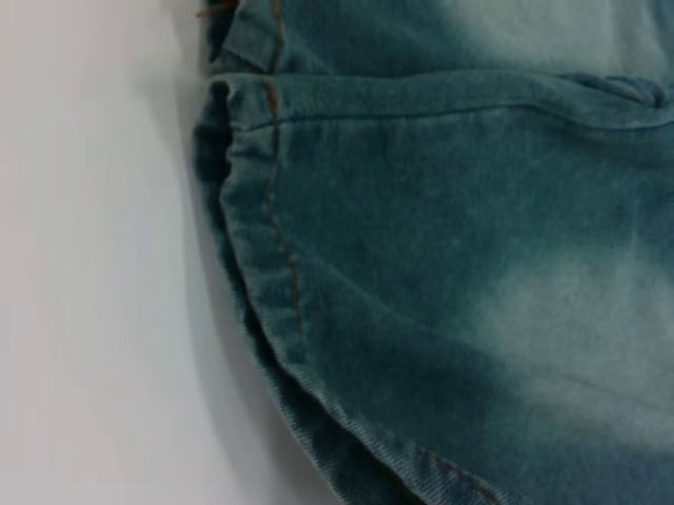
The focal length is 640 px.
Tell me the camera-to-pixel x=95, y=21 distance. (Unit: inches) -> ~6.8 inches.
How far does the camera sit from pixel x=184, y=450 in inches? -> ~6.4 inches.
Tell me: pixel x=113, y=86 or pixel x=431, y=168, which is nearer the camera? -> Pixel x=113, y=86.
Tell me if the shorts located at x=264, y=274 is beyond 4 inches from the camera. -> Yes.
